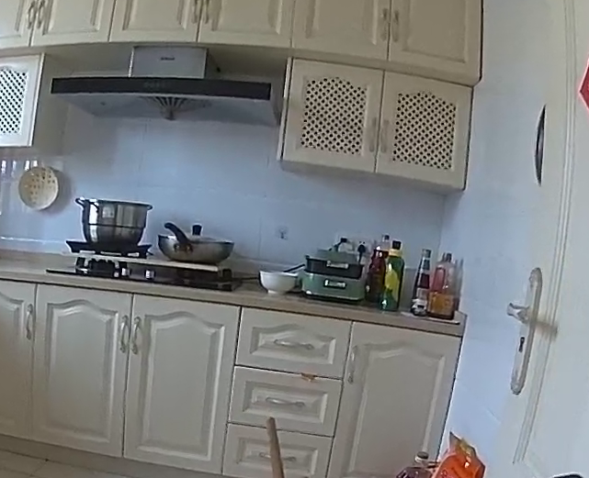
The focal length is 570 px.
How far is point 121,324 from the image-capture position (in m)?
2.022

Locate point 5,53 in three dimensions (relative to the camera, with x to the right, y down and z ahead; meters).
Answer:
(-1.262, -0.911, 2.255)

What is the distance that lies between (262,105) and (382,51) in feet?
1.711

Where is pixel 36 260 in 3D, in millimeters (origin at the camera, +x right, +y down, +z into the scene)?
(-1121, 62, 2298)

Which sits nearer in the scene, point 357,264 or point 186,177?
point 357,264

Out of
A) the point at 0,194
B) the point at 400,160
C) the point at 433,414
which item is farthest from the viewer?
the point at 0,194

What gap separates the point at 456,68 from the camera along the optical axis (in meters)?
2.135

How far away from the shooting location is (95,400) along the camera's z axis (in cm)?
203.6

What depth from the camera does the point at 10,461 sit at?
6.366ft

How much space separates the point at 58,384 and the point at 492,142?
1.877 metres

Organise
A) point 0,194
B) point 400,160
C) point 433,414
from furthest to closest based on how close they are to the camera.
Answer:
point 0,194
point 400,160
point 433,414

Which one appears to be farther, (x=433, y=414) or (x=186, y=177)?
(x=186, y=177)

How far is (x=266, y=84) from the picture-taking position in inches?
82.56

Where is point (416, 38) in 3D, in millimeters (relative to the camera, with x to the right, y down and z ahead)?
(496, -813, 2136)

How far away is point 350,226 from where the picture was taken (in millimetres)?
2468

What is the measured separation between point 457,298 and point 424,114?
0.746 m

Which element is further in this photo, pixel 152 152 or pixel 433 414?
pixel 152 152

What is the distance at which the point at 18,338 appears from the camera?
2.032 m

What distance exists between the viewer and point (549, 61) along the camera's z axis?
3.538 ft

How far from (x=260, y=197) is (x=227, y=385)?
86.5 centimetres

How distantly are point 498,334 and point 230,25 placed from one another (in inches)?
59.73

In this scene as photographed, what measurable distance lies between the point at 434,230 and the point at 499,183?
655mm

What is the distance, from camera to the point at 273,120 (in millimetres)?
2331
